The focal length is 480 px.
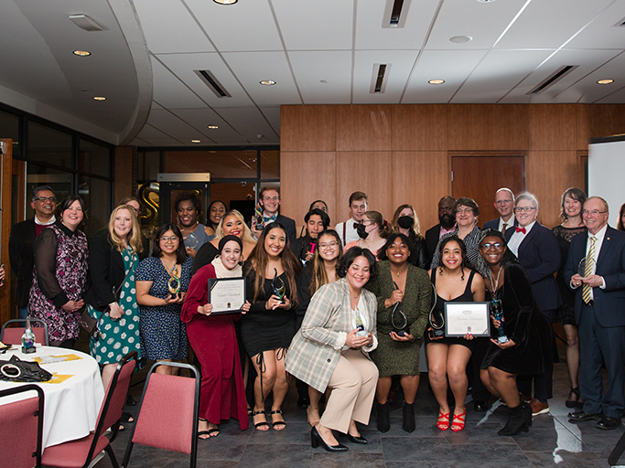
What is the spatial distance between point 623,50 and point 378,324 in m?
4.27

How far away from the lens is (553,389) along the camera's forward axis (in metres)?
4.92

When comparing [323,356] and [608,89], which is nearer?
[323,356]

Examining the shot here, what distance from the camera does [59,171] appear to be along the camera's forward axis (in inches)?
346

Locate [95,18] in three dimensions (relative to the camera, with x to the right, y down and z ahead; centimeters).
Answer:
(-213, -212, 479)

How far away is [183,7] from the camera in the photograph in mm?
4331

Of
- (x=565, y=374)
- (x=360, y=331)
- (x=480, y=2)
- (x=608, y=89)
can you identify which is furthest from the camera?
(x=608, y=89)

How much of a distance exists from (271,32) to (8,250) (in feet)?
12.5

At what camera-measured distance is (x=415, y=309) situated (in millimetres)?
3923

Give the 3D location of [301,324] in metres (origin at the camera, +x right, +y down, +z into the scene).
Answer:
(-0.09, 0.75, 3.98)

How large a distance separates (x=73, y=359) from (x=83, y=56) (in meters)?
4.33

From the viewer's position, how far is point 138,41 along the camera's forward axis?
5.17 meters

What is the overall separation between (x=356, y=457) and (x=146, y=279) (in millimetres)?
2138

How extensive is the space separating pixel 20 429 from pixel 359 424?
2611 mm

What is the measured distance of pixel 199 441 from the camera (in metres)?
3.69

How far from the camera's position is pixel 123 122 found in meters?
9.36

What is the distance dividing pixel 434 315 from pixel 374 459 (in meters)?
1.21

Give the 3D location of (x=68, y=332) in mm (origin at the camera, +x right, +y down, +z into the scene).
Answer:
(-2040, 823, 4074)

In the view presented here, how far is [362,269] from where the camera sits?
3584 mm

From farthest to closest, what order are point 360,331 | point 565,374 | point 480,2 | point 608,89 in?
point 608,89 > point 565,374 > point 480,2 > point 360,331

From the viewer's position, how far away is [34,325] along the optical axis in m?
4.13

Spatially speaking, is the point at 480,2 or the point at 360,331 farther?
the point at 480,2

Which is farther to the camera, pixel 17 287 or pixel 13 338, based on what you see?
pixel 17 287
